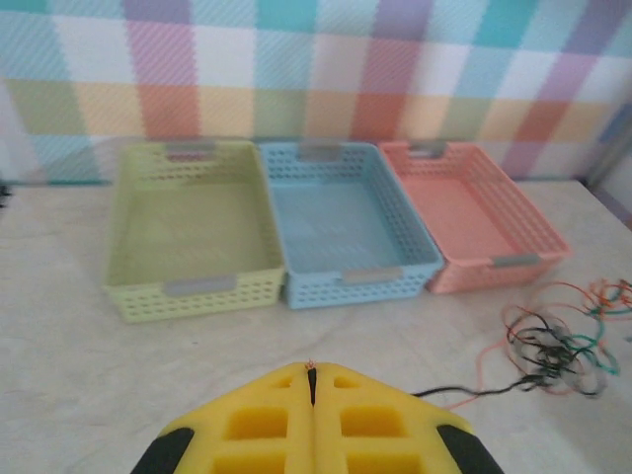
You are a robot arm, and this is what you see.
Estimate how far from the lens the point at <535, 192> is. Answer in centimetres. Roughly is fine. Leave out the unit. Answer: 81
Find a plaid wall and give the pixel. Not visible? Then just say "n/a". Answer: <316, 69>
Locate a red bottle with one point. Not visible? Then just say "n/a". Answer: n/a
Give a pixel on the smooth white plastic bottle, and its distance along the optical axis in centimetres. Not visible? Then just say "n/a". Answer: n/a
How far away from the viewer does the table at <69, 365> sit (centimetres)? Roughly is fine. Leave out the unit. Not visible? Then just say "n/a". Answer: 43
